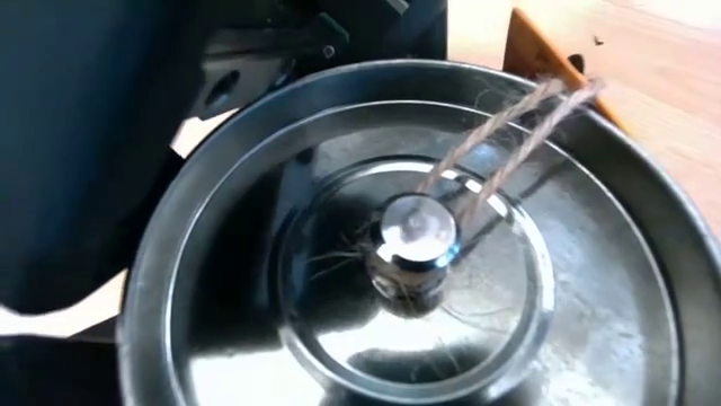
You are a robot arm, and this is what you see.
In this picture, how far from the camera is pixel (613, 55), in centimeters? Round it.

17 cm

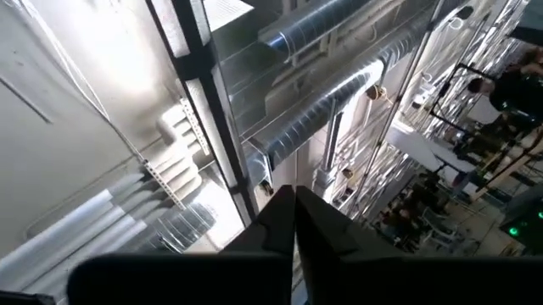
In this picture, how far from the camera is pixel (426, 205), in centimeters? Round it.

538 cm

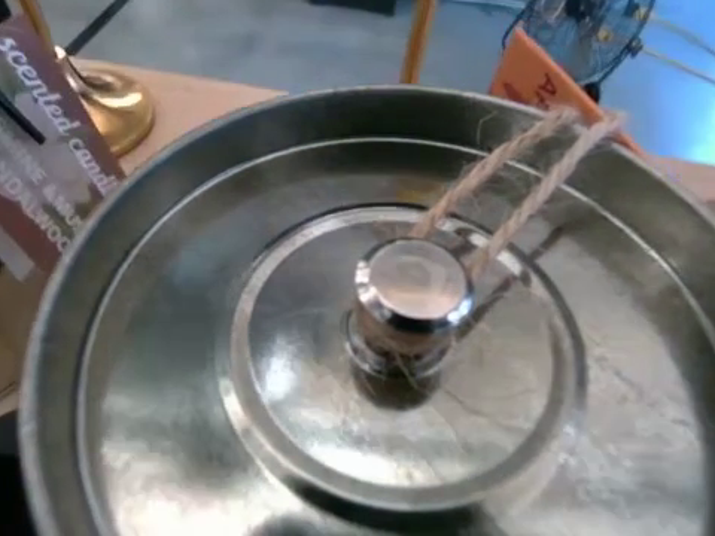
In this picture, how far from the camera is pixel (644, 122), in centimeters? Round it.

208 cm

